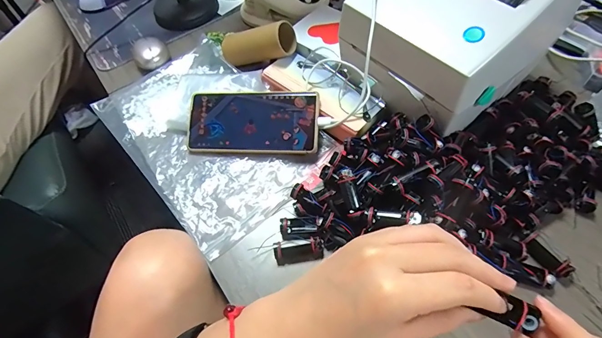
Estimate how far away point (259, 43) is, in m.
0.455
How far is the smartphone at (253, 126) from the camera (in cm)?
42.6
